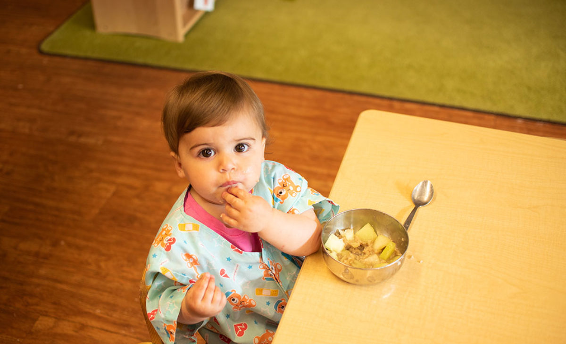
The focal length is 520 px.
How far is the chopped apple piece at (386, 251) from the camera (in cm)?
80.7
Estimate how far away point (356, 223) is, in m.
0.824
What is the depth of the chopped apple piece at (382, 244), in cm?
82.4
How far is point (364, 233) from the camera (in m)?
0.843
